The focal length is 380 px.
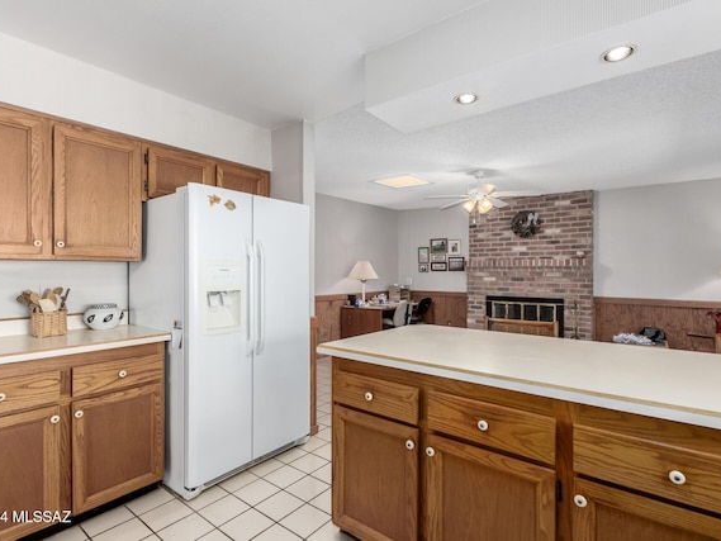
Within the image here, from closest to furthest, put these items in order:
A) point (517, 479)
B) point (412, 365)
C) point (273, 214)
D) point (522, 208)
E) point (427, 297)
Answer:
point (517, 479)
point (412, 365)
point (273, 214)
point (522, 208)
point (427, 297)

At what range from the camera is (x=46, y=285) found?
7.50 ft

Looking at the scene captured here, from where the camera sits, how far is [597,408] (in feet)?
3.72

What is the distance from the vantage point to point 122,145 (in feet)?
7.74

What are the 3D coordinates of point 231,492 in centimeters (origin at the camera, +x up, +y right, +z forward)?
(-126, -73, 219)

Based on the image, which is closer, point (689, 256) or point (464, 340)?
point (464, 340)

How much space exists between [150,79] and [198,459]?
7.46 feet

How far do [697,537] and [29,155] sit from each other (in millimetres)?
3090

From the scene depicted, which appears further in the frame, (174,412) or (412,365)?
(174,412)

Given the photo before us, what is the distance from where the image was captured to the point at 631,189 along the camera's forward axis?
5.29 m

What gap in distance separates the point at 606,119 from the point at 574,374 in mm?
2575

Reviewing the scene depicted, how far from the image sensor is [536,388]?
1.22m

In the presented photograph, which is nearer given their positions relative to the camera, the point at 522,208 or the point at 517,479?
the point at 517,479

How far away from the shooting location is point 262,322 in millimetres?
2434

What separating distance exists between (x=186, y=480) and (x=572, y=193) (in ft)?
19.0

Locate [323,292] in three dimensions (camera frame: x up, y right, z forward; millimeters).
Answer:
(-322, -546, 5738)

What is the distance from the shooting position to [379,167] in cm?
433

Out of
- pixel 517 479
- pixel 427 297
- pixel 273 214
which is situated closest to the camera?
pixel 517 479

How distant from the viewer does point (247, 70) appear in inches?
89.2

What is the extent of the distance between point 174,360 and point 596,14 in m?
2.55

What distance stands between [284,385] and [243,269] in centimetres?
84

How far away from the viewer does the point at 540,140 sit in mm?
3415

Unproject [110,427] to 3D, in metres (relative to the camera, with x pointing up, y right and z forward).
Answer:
(-0.81, -1.28, 2.00)
